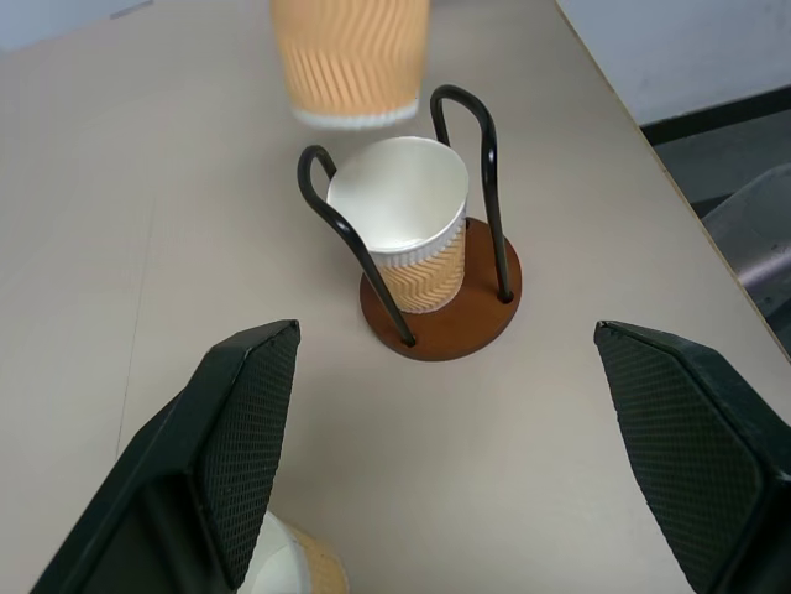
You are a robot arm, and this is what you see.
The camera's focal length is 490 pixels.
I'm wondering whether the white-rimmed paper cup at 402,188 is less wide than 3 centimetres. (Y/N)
N
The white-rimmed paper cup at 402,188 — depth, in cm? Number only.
24.8
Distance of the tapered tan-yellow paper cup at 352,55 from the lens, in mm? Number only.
169
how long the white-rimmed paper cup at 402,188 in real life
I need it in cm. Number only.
9.1
